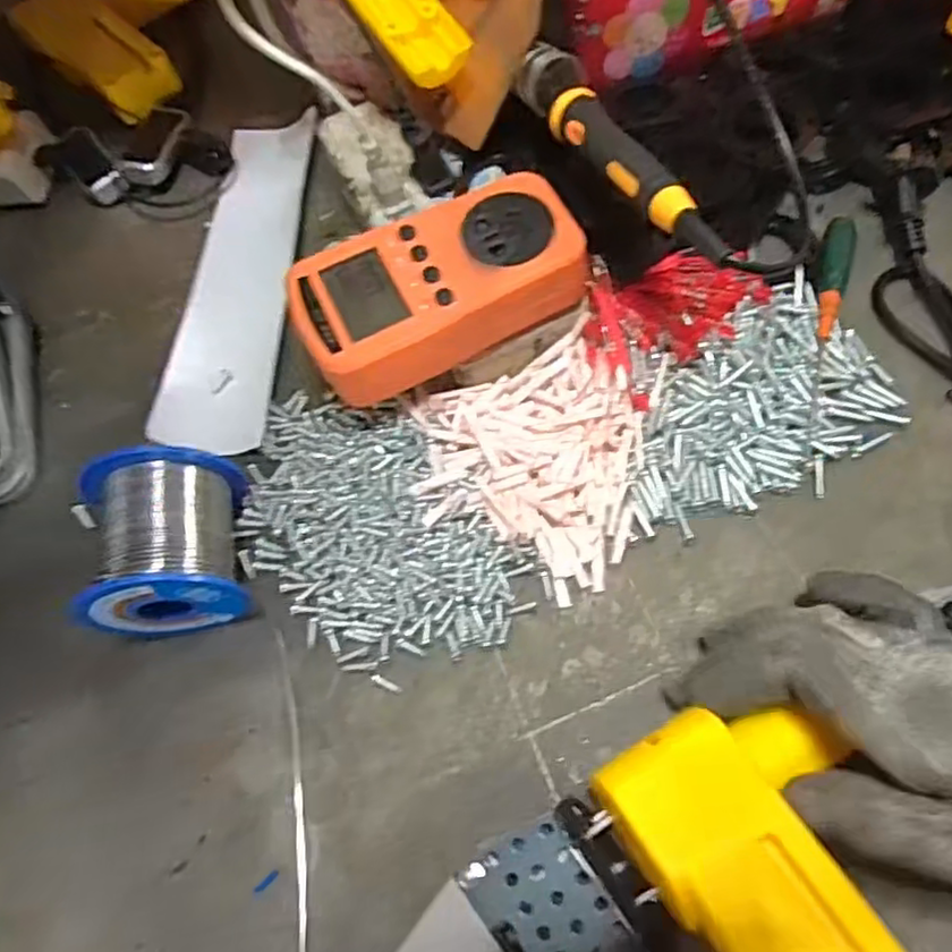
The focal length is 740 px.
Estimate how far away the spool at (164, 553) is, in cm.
31.6
